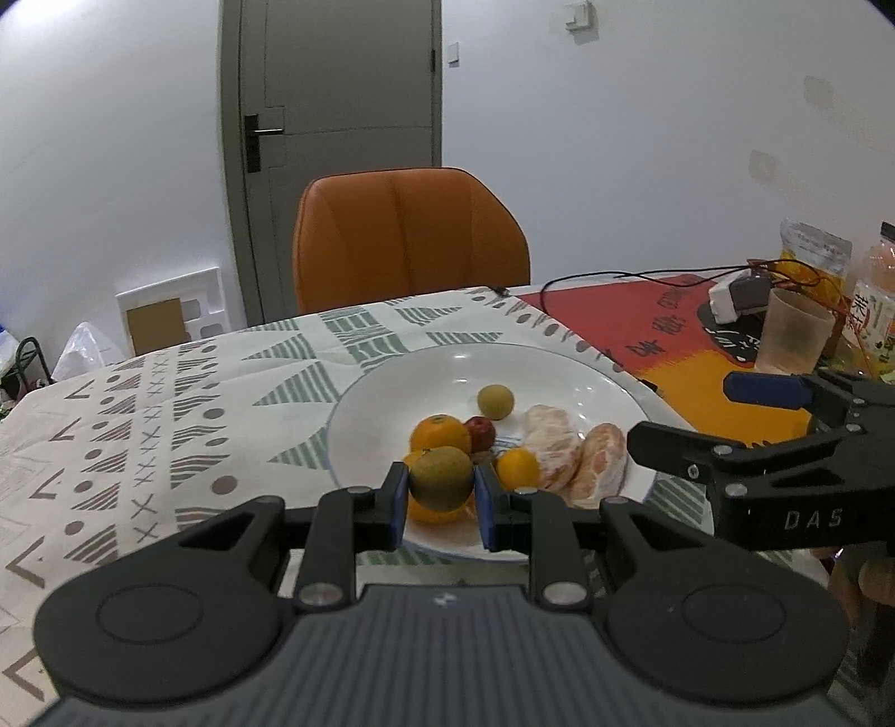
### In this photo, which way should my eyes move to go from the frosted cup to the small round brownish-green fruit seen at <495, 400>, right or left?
left

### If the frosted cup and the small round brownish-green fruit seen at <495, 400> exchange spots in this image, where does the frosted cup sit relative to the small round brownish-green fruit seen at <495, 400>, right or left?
left

